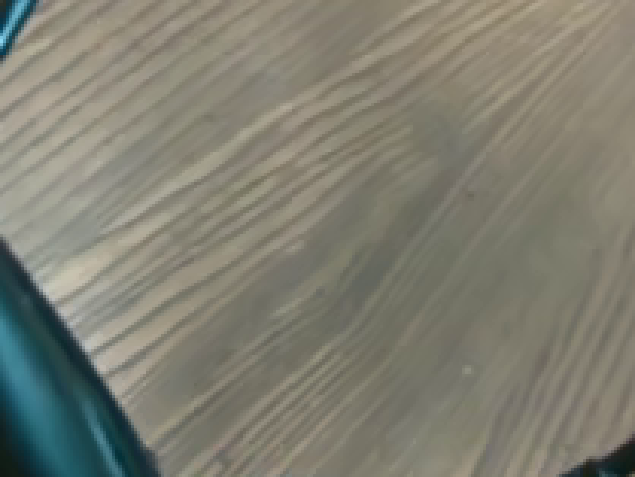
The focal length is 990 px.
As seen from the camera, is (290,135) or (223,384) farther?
(290,135)

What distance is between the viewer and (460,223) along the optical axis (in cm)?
46.6

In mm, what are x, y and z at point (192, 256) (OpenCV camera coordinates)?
(-49, 7, 387)

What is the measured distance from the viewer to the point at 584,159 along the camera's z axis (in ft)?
1.753

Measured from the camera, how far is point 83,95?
39.9 cm

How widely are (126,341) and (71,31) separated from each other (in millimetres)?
140

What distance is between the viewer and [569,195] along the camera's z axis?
0.513m

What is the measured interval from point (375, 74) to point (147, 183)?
5.81 inches

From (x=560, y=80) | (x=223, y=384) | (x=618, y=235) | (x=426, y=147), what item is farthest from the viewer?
(x=560, y=80)

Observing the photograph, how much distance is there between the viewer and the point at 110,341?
352mm

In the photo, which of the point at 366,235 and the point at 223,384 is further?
the point at 366,235

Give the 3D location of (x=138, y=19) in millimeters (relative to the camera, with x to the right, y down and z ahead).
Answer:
(-79, -97, 433)

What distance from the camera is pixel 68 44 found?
0.408 meters

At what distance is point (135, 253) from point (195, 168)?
0.170 feet

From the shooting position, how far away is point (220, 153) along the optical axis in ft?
1.371

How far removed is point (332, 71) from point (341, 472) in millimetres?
197

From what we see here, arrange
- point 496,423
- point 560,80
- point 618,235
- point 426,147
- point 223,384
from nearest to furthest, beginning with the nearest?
1. point 223,384
2. point 496,423
3. point 426,147
4. point 618,235
5. point 560,80

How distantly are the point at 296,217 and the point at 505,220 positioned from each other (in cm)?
11.7

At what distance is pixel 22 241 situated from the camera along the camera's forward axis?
355 millimetres

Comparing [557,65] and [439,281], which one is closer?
[439,281]

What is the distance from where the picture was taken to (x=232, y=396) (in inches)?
14.40

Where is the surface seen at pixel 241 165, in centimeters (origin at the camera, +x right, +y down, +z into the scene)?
(-3.3, -3.1, 42.0)

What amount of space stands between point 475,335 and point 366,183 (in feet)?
0.273
